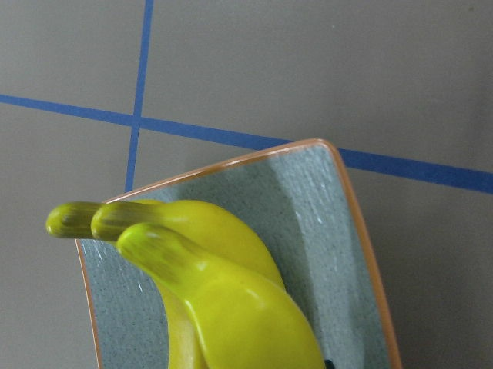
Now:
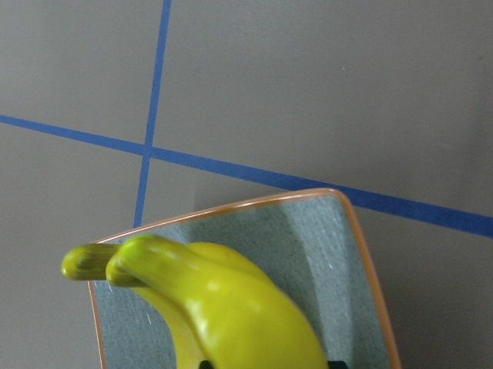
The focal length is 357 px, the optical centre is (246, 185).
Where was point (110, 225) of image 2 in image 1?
[100, 199]
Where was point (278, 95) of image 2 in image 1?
[267, 57]
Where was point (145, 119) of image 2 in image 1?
[133, 89]
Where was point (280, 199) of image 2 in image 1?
[268, 154]
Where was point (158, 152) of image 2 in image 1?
[147, 122]
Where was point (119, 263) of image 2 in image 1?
[101, 215]
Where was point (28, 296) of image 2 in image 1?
[20, 274]
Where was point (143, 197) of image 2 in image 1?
[133, 168]
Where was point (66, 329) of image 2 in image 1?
[59, 305]
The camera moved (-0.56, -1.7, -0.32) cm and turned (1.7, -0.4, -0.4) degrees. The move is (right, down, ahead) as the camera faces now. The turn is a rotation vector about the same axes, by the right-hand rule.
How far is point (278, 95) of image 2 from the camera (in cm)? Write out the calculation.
Same point in image 1: (267, 57)
Lens distortion: small
With the camera's turn undone = (267, 57) rotated by (-1.7, 0.4, 0.4) degrees = (270, 69)
Parallax in y = 69 - 95 = -26 px
Pixels from centre = 69 - 185 = -116 px
Depth = (focal length * move down - pixels from centre * move ahead) / parallax = (357 * (-1.7) - (-116) * (-0.32)) / (-26) = (-606.9 - 37.12) / (-26) = -644.02 / (-26) = 24.8 cm
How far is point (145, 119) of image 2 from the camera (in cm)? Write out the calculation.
Same point in image 1: (133, 89)
Lens distortion: small
With the camera's turn undone = (133, 89) rotated by (-1.7, 0.4, 0.4) degrees = (137, 100)
Parallax in y = 100 - 119 = -19 px
Pixels from centre = 100 - 185 = -85 px
Depth = (focal length * move down - pixels from centre * move ahead) / parallax = (357 * (-1.7) - (-85) * (-0.32)) / (-19) = (-606.9 - 27.2) / (-19) = -634.1 / (-19) = 33.4 cm
